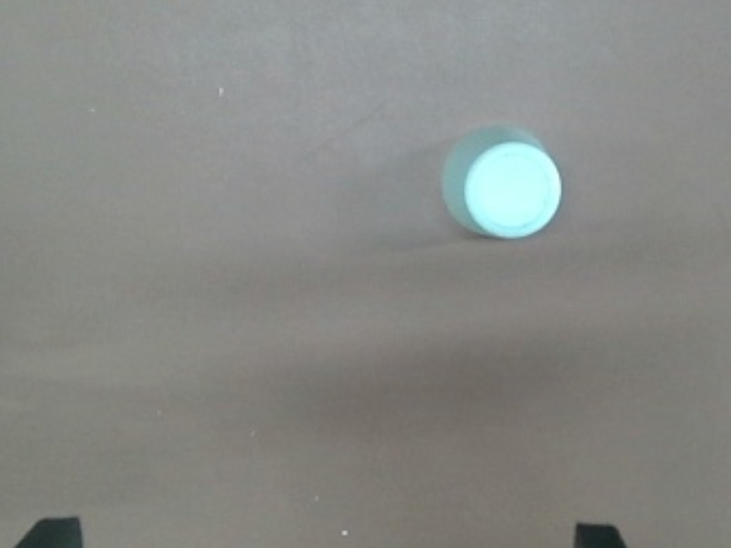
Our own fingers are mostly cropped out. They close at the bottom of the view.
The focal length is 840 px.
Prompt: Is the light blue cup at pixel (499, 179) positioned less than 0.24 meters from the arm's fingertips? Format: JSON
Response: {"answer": false}

